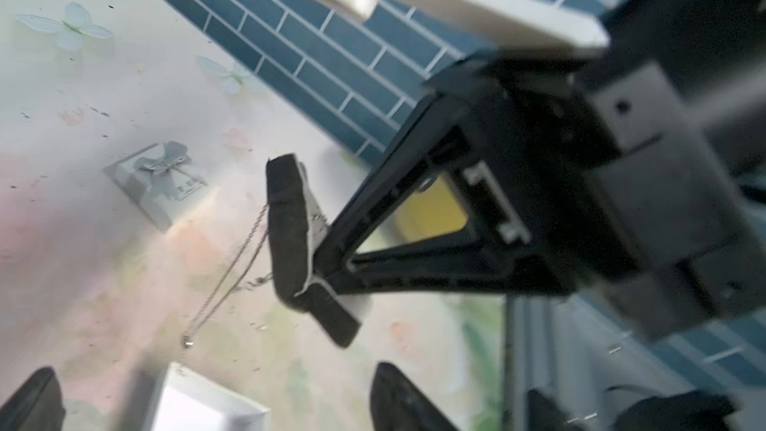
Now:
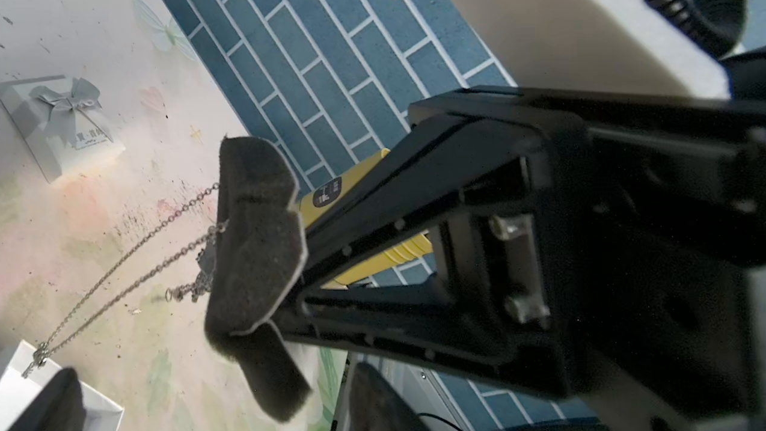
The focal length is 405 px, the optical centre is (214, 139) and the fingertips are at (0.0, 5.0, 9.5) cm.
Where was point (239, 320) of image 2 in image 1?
[299, 280]
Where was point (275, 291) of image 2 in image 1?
[303, 259]
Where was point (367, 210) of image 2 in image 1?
[372, 186]
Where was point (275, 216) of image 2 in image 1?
[291, 211]
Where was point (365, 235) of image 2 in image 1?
[374, 205]
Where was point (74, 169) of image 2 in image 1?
[181, 218]
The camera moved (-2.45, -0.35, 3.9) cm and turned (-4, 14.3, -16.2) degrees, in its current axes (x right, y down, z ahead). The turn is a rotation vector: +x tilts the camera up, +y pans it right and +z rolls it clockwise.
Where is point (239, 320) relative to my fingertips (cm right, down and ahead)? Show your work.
In image 1: (299, 280)
Lens distortion: small
Corrected for the turn = (299, 280) rotated by (4, -14.3, 16.2) degrees = (160, 252)
Parallax in x = 160 - 239 = -79 px
Pixels from centre = 160 - 214 = -54 px
Depth = (focal length * move right - pixels from centre * move ahead) / parallax = (405 * (-2.45) - (-54) * 3.9) / (-79) = (-992.25 - (-210.6)) / (-79) = -781.65 / (-79) = 9.9 cm
Right of the camera ≈ 0.6 cm
Down from the camera ≈ 4.1 cm
Offset = (right, down, depth) - fingertips = (0.6, 4.1, 9.9) - (0.0, 5.0, 9.5) = (0.6, -0.9, 0.4) cm
Between the fingers? maybe
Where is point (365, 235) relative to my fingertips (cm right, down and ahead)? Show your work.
In image 1: (374, 205)
Lens distortion: small
Corrected for the turn = (374, 205) rotated by (4, -14.3, 16.2) degrees = (247, 199)
Parallax in x = 247 - 365 = -118 px
Pixels from centre = 247 - 214 = 33 px
Depth = (focal length * move right - pixels from centre * move ahead) / parallax = (405 * (-2.45) - 33 * 3.9) / (-118) = (-992.25 - 128.7) / (-118) = -1120.95 / (-118) = 9.5 cm
Right of the camera ≈ 3.5 cm
Down from the camera ≈ 2.1 cm
Offset = (right, down, depth) - fingertips = (3.5, 2.1, 9.5) - (0.0, 5.0, 9.5) = (3.5, -2.9, 0.0) cm
Between the fingers? no
